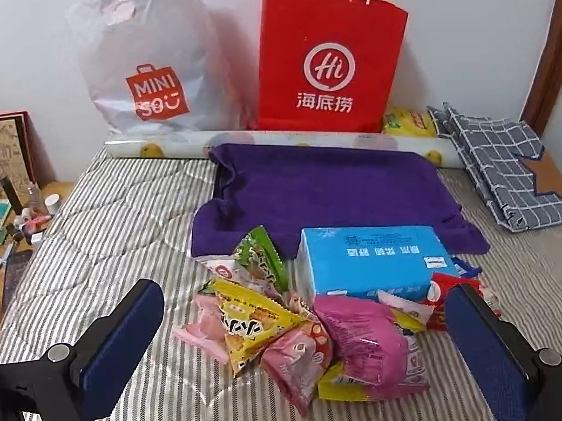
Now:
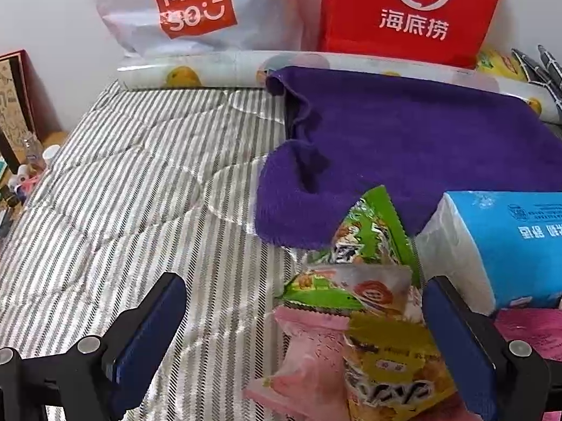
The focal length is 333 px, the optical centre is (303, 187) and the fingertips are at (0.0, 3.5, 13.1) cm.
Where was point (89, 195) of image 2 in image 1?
[90, 231]
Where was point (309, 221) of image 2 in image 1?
[220, 248]
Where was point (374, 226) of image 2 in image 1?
[251, 249]
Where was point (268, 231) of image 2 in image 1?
[198, 254]
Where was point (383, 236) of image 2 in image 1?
[255, 254]
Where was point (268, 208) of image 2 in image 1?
[197, 241]
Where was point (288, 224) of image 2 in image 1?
[208, 250]
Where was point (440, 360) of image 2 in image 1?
[269, 312]
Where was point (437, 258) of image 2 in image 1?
[300, 271]
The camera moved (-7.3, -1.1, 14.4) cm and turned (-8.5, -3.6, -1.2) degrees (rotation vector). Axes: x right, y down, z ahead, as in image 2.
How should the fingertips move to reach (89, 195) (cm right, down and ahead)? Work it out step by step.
In image 1: (90, 231)
Lens distortion: too large to triangulate
Depth by eye ≈ 24.2 cm
Right of the camera ≈ -18.3 cm
Down from the camera ≈ 0.7 cm
From the fingertips = (right, down, depth) - fingertips = (-18.3, 0.7, 24.2) - (0.0, 3.5, 13.1) = (-18.3, -2.8, 11.1) cm
Between the fingers? no
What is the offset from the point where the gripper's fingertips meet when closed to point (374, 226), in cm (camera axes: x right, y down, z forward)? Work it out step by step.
In image 1: (251, 249)
Lens distortion: small
With the camera's turn undone = (251, 249) rotated by (8.5, 3.6, 1.2) degrees = (272, 198)
Disparity in x = 272 - 374 = -102 px
Pixels from centre = 272 - 303 = -31 px
Depth = (focal length × move right - pixels from centre × move ahead) / disparity = (333 × (-7.3) - (-31) × 14.4) / (-102) = (-2430.9 - (-446.4)) / (-102) = -1984.5 / (-102) = 19.5 cm
Right of the camera = (x - centre x) × depth / focal length = (374 - 303) × 19.5 / 333 = 4.2 cm
Down from the camera = (y - centre y) × depth / focal length = (226 - 187) × 19.5 / 333 = 2.3 cm
From the fingertips = (right, down, depth) - fingertips = (4.2, 2.3, 19.5) - (0.0, 3.5, 13.1) = (4.2, -1.2, 6.4) cm
Between the fingers? no
